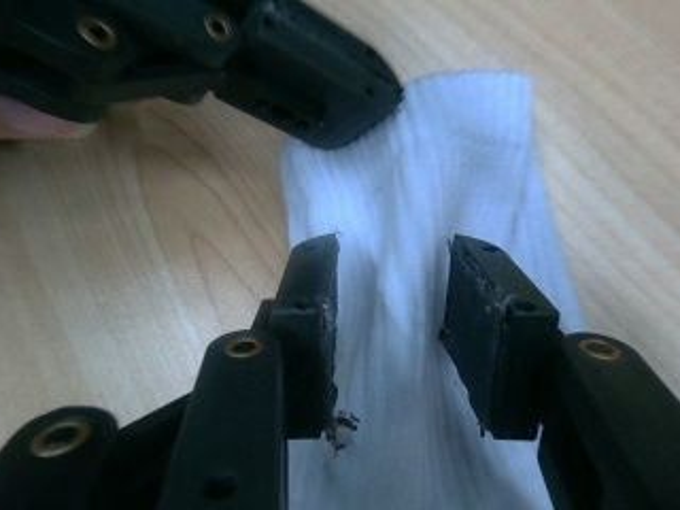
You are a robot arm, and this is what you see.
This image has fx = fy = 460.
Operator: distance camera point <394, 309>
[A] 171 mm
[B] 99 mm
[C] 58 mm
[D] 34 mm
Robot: B
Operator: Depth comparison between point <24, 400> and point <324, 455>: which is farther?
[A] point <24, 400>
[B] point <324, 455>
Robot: A
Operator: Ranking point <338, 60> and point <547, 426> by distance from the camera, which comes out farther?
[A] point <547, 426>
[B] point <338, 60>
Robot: B
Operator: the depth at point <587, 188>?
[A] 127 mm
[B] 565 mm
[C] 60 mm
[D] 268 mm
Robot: A
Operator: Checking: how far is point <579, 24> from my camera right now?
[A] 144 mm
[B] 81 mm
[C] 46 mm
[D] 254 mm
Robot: A
